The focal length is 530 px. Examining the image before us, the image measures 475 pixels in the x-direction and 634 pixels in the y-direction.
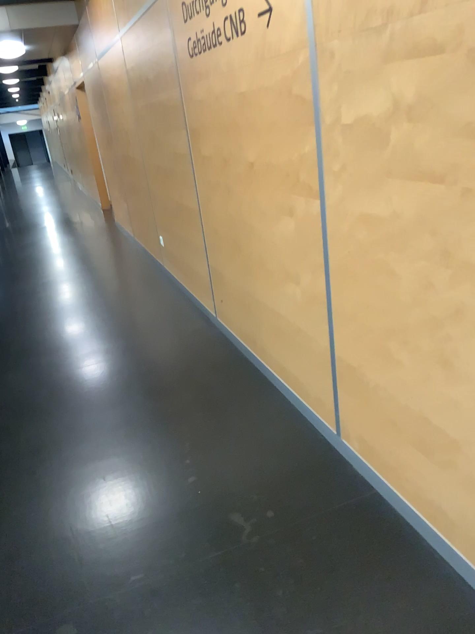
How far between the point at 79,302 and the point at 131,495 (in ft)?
8.92

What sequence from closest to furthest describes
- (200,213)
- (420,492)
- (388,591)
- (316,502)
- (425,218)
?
1. (425,218)
2. (388,591)
3. (420,492)
4. (316,502)
5. (200,213)

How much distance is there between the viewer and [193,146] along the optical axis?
10.4ft

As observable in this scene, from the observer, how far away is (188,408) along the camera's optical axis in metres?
2.73

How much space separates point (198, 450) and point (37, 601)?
87 centimetres

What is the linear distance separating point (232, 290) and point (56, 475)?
1.40 metres

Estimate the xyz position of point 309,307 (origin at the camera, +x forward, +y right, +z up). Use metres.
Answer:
(2.20, 0.30, 0.01)

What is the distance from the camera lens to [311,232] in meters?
2.01

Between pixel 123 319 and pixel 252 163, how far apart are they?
2044 millimetres

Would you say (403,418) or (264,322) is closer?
(403,418)

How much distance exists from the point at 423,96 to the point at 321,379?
128 cm

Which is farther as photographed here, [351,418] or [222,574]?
[351,418]

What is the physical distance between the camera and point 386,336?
1.69 meters

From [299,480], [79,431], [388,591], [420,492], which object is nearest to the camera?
[388,591]

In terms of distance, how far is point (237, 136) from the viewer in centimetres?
246

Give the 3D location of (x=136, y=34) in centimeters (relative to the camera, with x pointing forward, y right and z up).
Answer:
(394, -75, 206)

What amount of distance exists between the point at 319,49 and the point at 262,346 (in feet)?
5.31

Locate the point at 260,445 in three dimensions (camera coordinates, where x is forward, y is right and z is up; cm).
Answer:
(235, 10, -61)

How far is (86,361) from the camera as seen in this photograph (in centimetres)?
342

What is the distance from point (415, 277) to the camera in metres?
1.47

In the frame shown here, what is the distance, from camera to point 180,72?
306 cm

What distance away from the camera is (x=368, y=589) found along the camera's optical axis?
1601mm

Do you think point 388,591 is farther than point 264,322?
No
